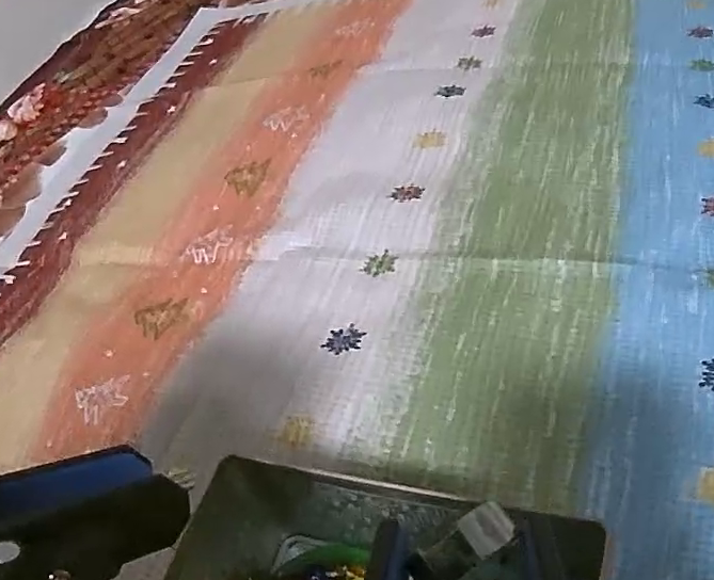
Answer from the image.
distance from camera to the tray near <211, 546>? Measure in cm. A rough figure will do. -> Estimated at 23cm.
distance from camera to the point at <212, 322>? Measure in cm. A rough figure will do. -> Estimated at 39cm.
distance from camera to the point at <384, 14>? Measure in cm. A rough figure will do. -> Estimated at 64cm.
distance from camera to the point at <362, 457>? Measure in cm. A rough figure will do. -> Estimated at 29cm.
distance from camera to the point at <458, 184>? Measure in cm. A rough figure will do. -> Estimated at 41cm.
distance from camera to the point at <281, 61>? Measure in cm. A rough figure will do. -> Estimated at 63cm.
